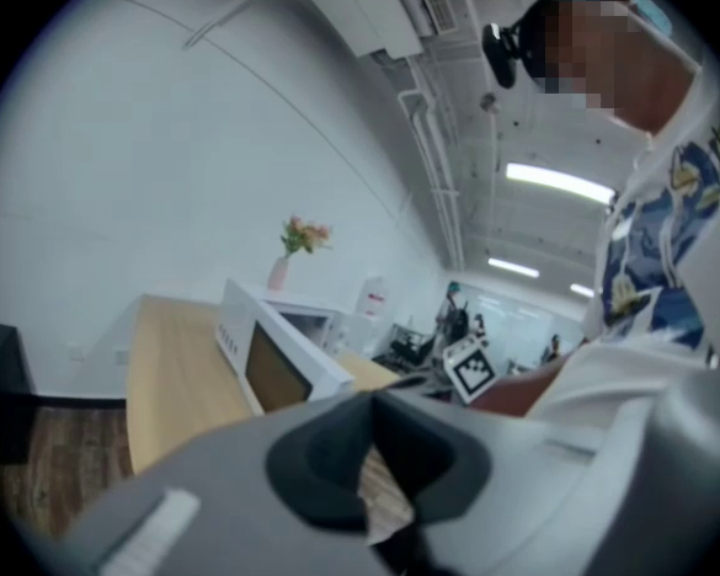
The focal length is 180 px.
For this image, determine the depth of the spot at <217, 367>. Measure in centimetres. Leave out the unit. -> 46.1
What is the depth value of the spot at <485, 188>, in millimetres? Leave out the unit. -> 2918
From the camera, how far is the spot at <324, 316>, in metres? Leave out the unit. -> 0.724
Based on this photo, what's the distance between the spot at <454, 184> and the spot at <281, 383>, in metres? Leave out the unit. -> 2.996
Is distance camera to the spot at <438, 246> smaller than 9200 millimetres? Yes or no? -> yes
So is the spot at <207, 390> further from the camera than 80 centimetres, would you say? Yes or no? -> no
